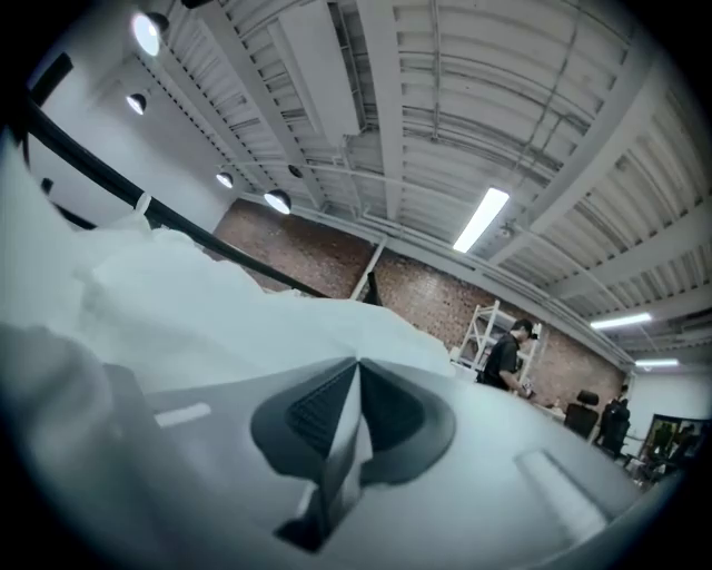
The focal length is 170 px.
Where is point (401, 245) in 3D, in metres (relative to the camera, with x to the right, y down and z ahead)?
(0.823, -0.676, 3.275)

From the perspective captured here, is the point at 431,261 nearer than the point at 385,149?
No

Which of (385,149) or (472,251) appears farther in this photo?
(472,251)

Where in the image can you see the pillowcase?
[340, 429]

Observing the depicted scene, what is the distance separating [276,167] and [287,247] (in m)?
2.01

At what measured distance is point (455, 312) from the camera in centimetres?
277.2

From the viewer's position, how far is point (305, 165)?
252.3 centimetres

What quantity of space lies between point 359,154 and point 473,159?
1.55m

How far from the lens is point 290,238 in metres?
3.83

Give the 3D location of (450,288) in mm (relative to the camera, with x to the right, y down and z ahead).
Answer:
(1677, 183, 2905)

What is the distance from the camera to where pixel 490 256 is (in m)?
2.33

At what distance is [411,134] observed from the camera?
5.073ft

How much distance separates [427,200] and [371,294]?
2.18 m

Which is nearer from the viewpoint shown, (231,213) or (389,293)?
(389,293)

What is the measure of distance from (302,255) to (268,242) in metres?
1.15

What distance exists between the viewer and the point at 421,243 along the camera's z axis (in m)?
2.99

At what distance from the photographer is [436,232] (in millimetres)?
2973

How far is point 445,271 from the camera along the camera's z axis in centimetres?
298.6
